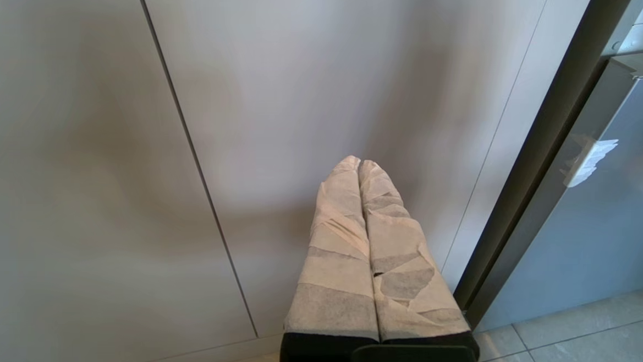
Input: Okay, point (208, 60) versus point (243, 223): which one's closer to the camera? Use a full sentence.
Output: Between point (243, 223) and point (208, 60), the nearer to the camera turns out to be point (208, 60).
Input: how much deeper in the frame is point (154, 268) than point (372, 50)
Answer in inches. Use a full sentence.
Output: From the viewpoint, point (154, 268) is farther than point (372, 50) by approximately 6.5 inches.
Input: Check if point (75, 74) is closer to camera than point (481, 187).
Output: Yes.
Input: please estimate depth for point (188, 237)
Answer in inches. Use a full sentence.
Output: Point (188, 237) appears at a camera distance of 22.3 inches.
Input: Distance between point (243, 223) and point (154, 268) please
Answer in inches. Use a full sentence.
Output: The direct distance between point (243, 223) and point (154, 268) works out to 6.8 inches.
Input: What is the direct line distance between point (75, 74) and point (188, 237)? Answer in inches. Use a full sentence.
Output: The vector from point (75, 74) to point (188, 237) has a length of 11.1 inches.
